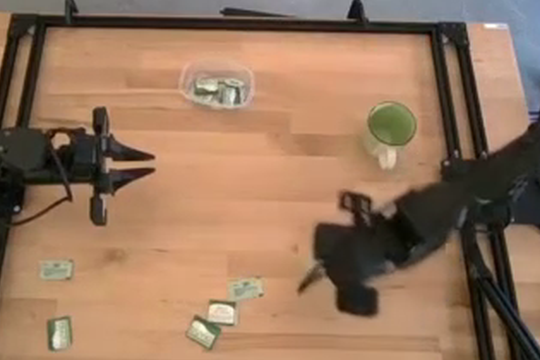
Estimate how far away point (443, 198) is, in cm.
67.3
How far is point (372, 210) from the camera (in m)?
0.86
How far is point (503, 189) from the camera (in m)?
0.88
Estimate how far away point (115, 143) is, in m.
0.86
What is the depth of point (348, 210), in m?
0.85
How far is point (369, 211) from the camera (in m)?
0.86
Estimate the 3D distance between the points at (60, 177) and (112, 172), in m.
0.08
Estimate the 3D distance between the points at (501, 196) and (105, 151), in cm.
64.1
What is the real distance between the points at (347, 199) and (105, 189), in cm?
37.5
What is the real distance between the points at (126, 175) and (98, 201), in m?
0.06
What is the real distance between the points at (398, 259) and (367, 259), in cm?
4.4
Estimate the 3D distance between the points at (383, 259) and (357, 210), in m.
0.15
